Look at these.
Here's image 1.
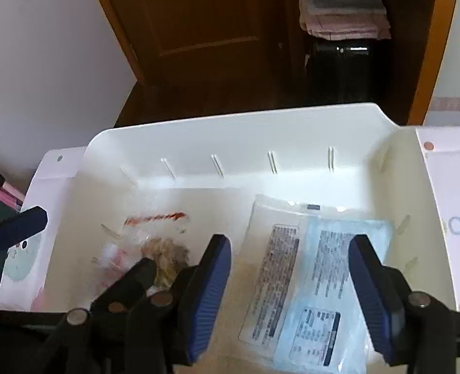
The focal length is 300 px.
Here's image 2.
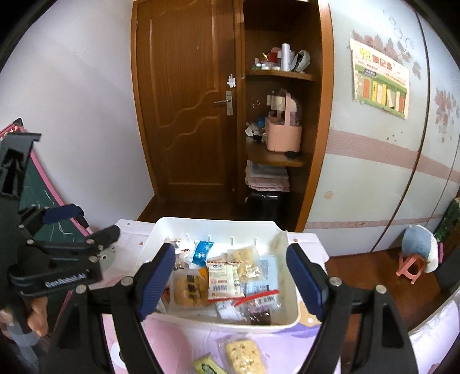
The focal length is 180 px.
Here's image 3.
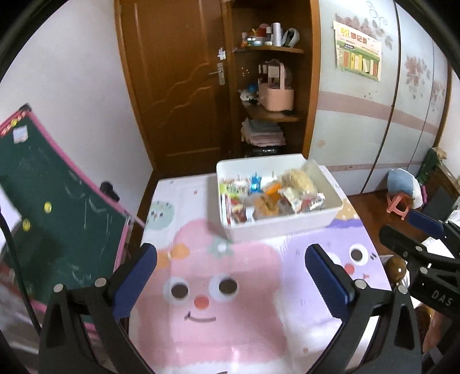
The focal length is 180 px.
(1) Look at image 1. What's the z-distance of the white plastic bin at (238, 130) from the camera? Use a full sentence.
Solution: Looking through the camera, the white plastic bin at (238, 130) is about 268 millimetres away.
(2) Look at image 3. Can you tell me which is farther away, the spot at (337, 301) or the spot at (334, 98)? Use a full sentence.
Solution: Of the spot at (337, 301) and the spot at (334, 98), the one with the larger depth is the spot at (334, 98).
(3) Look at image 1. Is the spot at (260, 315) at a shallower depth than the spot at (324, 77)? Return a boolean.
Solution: True
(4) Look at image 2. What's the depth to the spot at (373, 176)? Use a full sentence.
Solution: The spot at (373, 176) lies at roughly 711 millimetres from the camera.
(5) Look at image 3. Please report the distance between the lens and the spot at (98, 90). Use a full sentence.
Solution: The distance from the camera to the spot at (98, 90) is 742 millimetres.
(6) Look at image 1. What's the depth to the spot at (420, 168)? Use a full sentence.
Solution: The camera is separated from the spot at (420, 168) by 186 millimetres.
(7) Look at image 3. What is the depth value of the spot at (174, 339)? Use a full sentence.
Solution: In camera coordinates, the spot at (174, 339) has a depth of 267 millimetres.
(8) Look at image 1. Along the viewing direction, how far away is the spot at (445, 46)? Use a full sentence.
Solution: Along the camera's viewing axis, the spot at (445, 46) is 509 millimetres out.
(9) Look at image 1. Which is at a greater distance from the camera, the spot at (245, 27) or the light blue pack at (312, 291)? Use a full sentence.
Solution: Comparing the spot at (245, 27) with the light blue pack at (312, 291), the object at greater depth is the spot at (245, 27).
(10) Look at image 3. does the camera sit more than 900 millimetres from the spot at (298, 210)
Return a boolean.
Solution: False
